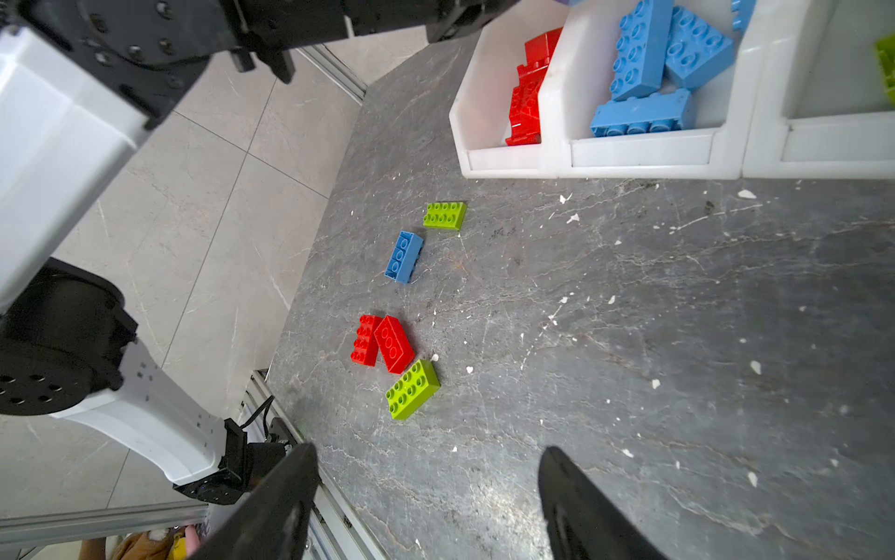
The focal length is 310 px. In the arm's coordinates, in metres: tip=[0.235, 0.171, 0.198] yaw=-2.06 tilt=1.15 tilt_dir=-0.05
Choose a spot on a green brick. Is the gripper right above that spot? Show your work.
Green brick: at (417, 383)
Spot straight below the gripper: (611, 459)
Offset right in the picture ≈ -0.169 m
Offset up in the picture ≈ 0.069 m
Picture right, in the arm's axes = (cos(yaw), sin(yaw)) = (cos(-2.06), sin(-2.06)) = (-0.470, -0.883)
Picture up, in the arm's axes = (-sin(yaw), cos(yaw)) = (0.883, -0.470)
Move = offset right · picture right + offset up · picture up = -0.169 · (-0.470, -0.883) + 0.069 · (0.883, -0.470) = (0.140, 0.117) m
Goal = tip + move = (0.235, 0.171) + (0.140, 0.117) = (0.375, 0.288) m
Length of the move = √(0.140² + 0.117²) = 0.182 m
Lined up (within 0.02 m)? 0.182 ≥ 0.02, so no
